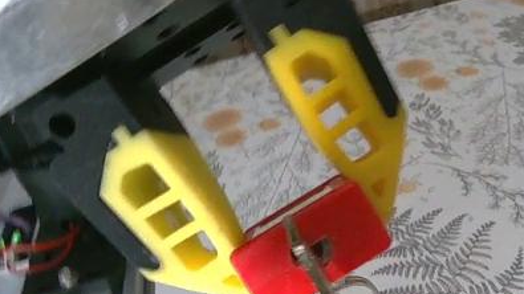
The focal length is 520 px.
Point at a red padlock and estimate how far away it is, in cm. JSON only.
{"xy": [338, 223], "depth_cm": 13.2}
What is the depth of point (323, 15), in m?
0.127
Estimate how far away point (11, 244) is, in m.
0.416
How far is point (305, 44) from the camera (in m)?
0.128
